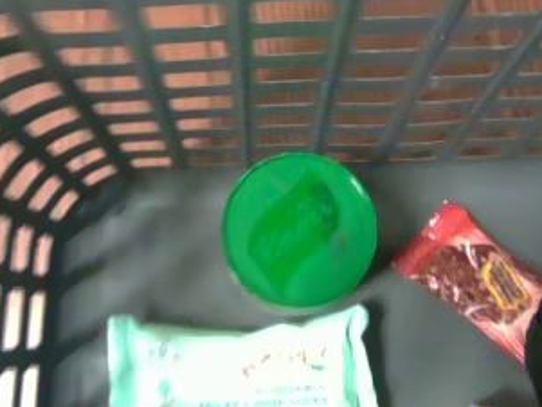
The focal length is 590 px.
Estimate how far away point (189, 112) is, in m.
0.26
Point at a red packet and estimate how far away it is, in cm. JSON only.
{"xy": [483, 281], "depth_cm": 29.8}
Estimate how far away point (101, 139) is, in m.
0.28
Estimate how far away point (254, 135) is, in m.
0.29
